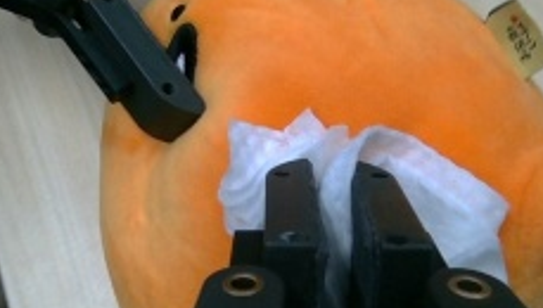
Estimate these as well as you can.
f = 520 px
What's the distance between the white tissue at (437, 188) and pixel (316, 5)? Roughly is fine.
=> ~6 cm
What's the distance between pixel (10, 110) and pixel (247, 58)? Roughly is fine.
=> ~16 cm
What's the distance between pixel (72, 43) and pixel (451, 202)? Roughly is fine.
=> ~10 cm
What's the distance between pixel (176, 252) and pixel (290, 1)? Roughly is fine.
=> ~7 cm
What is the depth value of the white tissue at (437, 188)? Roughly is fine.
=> ~10 cm
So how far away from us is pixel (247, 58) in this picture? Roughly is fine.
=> ~13 cm
